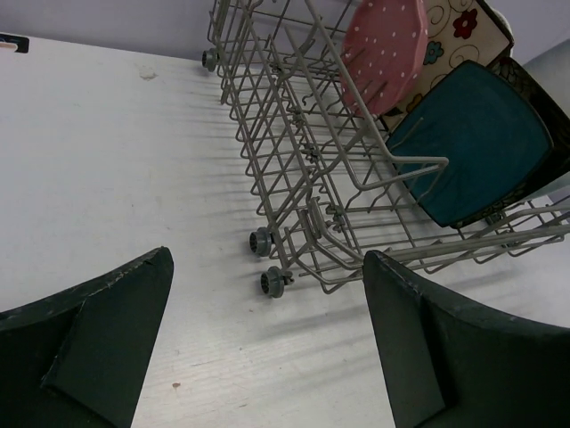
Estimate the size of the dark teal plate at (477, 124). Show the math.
Real span: about 18.6 cm
Edges: (424, 99), (512, 196)
Span in the image = sqrt((512 - 424)^2 + (196 - 99)^2) = 131 px
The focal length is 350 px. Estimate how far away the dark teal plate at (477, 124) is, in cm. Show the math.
Depth = focal length * real span / span in the image = 350 * 18.6 / 131 = 49.7 cm
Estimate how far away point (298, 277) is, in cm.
43.6
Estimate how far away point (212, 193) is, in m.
0.46
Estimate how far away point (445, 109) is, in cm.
49.4
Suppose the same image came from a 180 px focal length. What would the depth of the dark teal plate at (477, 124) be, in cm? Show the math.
Depth = focal length * real span / span in the image = 180 * 18.6 / 131 = 25.6 cm
